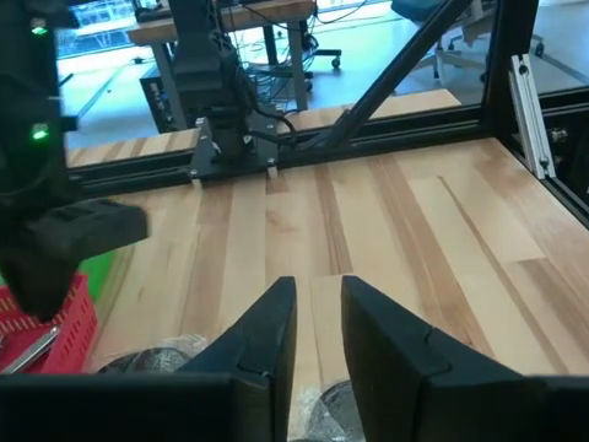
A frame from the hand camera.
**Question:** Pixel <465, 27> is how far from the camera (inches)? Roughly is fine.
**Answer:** Roughly 96 in from the viewpoint.

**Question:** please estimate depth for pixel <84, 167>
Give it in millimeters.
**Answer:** I'd estimate 622 mm.

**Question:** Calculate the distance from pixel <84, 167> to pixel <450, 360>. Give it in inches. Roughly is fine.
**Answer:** Best guess: 26 in.

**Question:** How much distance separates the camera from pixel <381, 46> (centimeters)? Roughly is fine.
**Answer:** It's 336 cm away.

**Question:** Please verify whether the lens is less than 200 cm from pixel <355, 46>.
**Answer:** nope

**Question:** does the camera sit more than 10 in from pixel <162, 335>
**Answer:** yep

